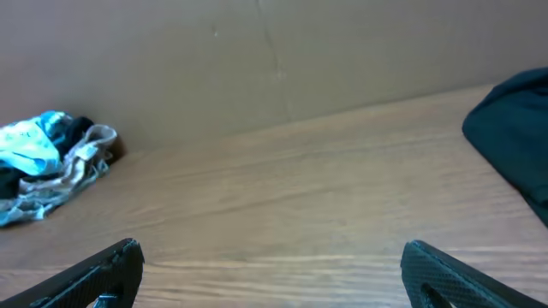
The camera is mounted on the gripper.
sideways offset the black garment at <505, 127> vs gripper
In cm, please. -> It comes to 32.0 centimetres right.
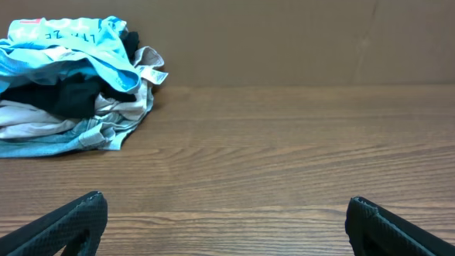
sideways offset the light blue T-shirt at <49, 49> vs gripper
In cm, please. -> It comes to 25.0 centimetres left.
